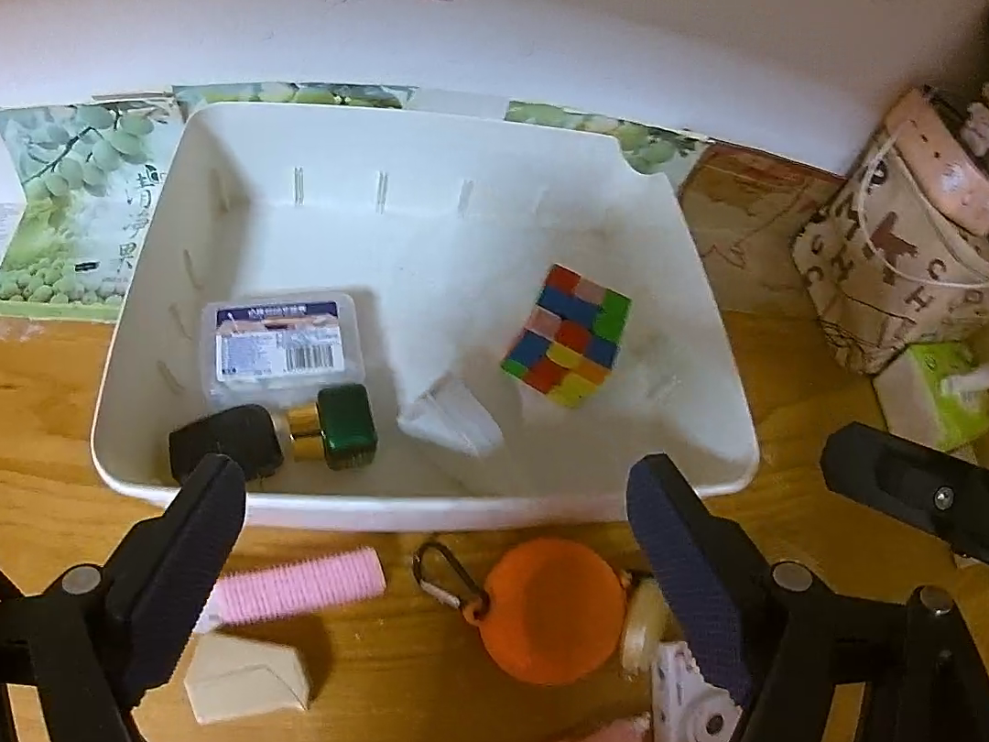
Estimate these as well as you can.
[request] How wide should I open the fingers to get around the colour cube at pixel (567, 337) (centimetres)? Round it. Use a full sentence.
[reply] A grasp on the colour cube at pixel (567, 337) requires a jaw opening of about 5cm.
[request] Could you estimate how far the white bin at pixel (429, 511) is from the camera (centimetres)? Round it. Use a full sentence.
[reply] The z-distance from the camera to the white bin at pixel (429, 511) is 21cm.
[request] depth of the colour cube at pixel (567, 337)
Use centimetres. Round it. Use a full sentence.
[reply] The colour cube at pixel (567, 337) sits 30cm from the camera.
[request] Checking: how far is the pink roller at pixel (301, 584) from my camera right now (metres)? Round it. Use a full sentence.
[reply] Along the camera's viewing axis, the pink roller at pixel (301, 584) is 0.24m out.
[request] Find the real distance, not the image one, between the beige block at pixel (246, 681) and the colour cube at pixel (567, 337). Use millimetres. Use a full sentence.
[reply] The direct distance between the beige block at pixel (246, 681) and the colour cube at pixel (567, 337) works out to 237mm.
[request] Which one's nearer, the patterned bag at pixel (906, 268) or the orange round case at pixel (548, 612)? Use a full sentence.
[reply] Between the patterned bag at pixel (906, 268) and the orange round case at pixel (548, 612), the one that comes first in depth is the orange round case.
